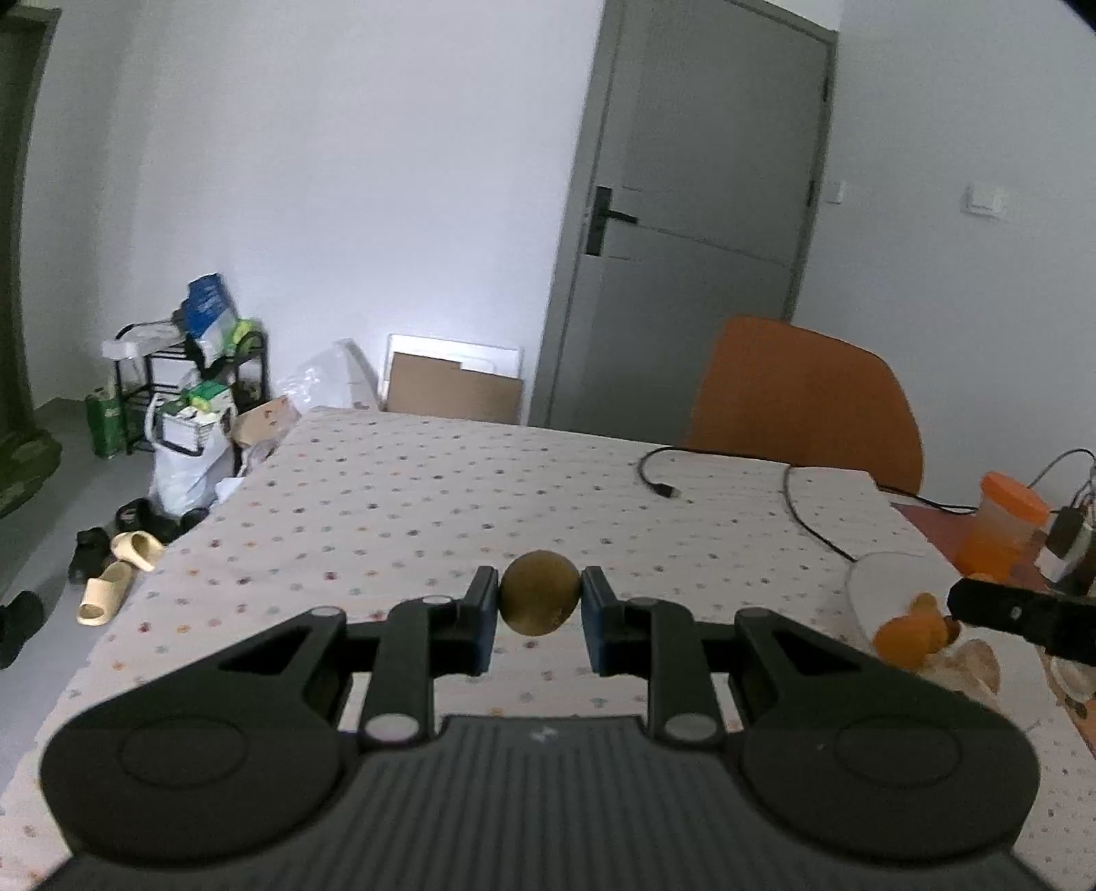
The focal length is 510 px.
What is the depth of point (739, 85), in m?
1.315
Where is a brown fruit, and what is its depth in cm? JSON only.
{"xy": [542, 586], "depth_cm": 14.1}
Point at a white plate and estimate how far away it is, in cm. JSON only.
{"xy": [884, 582], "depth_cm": 33.7}
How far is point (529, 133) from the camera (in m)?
1.401
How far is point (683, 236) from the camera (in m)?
1.549
